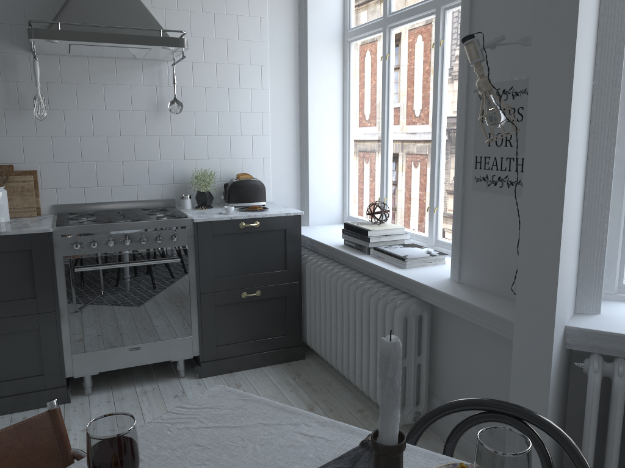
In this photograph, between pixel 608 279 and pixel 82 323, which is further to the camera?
pixel 82 323

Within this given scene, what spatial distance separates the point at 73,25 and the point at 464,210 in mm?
2327

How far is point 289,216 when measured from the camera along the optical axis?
3544 millimetres

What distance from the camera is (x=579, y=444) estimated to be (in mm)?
2193

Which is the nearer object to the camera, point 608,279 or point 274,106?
point 608,279

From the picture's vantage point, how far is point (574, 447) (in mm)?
1147

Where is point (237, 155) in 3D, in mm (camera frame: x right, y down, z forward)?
(-548, -579, 3968)

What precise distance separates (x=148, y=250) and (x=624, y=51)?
2.56 metres

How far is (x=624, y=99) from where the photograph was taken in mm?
2132

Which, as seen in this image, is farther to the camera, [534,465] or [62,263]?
[62,263]

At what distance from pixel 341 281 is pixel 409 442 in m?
1.92

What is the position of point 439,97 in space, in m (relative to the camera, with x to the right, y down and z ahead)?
(0.73, -0.78, 3.11)

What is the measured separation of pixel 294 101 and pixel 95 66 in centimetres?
140

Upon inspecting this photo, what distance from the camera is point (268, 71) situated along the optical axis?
13.0 ft

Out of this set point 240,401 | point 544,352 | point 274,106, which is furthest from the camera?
point 274,106

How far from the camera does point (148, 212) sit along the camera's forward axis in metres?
3.74

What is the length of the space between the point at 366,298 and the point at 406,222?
85 cm

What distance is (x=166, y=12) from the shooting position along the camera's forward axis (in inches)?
142

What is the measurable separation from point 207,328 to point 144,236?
717mm

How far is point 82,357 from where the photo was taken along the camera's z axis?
315cm

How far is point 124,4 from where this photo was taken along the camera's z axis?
3.15 meters

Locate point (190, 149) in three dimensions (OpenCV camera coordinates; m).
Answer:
(-0.86, -0.60, 3.82)

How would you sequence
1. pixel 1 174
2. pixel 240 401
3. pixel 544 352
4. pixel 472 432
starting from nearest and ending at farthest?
pixel 240 401 < pixel 544 352 < pixel 472 432 < pixel 1 174
